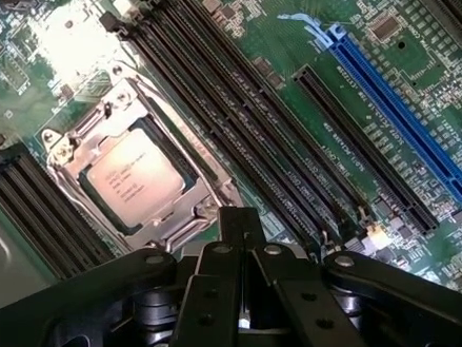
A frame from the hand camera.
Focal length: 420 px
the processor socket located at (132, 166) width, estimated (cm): 8.2
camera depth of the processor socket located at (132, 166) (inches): 8.1
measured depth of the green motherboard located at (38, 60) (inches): 8.6
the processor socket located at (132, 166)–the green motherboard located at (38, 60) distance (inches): 3.0
